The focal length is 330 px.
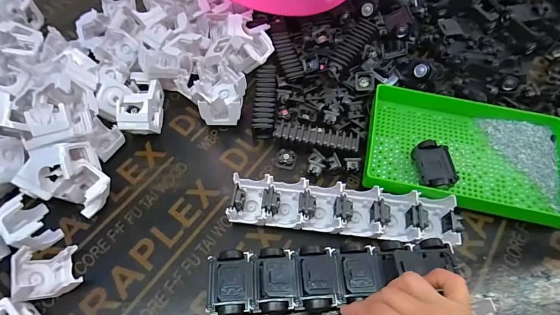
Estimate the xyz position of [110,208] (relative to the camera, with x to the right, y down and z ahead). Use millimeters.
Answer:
(-211, 64, 415)

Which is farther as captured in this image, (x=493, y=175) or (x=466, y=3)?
(x=466, y=3)

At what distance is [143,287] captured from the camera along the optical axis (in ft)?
1.212

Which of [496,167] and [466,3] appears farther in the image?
[466,3]

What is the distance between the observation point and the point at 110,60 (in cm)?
47.1

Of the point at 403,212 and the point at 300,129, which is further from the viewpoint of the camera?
the point at 300,129

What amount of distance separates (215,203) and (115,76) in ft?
0.781

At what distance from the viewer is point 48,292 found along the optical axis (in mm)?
356

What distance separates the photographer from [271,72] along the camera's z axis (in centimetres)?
49.8

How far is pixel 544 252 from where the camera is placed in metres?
0.386

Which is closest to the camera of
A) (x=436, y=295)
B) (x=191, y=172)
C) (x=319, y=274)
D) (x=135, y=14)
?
(x=436, y=295)

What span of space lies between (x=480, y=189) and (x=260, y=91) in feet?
1.029

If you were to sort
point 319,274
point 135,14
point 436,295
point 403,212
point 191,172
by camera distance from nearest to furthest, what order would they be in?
point 436,295 → point 319,274 → point 403,212 → point 191,172 → point 135,14

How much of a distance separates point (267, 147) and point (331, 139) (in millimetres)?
90

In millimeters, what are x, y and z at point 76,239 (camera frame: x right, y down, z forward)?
(-243, 97, 396)

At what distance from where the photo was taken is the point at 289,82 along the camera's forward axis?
0.491 meters

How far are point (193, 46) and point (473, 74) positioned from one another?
424mm

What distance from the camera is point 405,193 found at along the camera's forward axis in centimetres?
38.6

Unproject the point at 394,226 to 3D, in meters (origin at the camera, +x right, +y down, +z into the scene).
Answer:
(0.136, 0.083, 0.397)

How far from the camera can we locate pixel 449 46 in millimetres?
534

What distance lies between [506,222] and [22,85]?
0.661m

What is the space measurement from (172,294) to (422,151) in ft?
1.097

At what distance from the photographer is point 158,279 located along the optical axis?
37.2 cm
